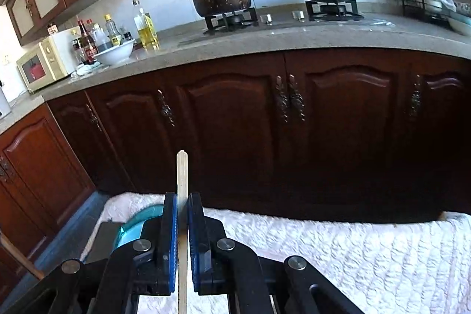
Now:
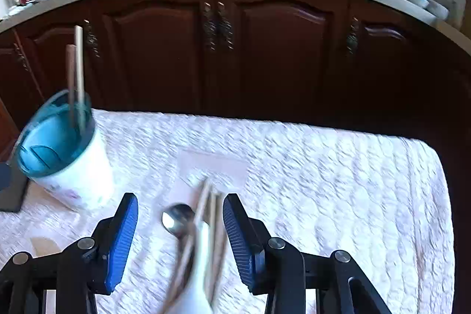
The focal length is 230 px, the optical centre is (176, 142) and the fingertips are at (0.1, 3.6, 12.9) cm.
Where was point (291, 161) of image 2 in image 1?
[351, 262]
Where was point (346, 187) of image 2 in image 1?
[393, 280]
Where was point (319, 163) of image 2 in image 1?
[374, 262]
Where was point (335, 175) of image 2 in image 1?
[386, 271]
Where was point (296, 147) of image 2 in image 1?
[357, 249]
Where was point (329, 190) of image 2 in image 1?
[379, 284]
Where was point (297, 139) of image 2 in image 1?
[359, 242]
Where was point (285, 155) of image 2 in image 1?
[346, 256]
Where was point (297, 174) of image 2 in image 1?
[354, 272]
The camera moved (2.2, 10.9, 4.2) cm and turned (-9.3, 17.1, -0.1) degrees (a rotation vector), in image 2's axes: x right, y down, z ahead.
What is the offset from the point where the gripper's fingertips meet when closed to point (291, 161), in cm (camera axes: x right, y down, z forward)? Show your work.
Same point in image 1: (351, 262)
Lens distortion: too large to triangulate
Depth ≈ 28.5 cm
Right of the camera ≈ 15.6 cm
Down from the camera ≈ 2.6 cm
Offset = (right, down, depth) − fingertips = (15.6, 2.6, 28.5) − (0.1, 3.6, 12.9) = (15.5, -1.0, 15.6) cm
Is that point where the fingertips would close? no
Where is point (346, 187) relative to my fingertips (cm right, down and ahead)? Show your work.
Same point in image 1: (393, 280)
Lens distortion: too large to triangulate
Depth ≈ 25.0 cm
Right of the camera ≈ 23.5 cm
Down from the camera ≈ 6.2 cm
Offset = (right, down, depth) − fingertips = (23.5, 6.2, 25.0) − (0.1, 3.6, 12.9) = (23.4, 2.6, 12.1) cm
Is that point where the fingertips would close? no
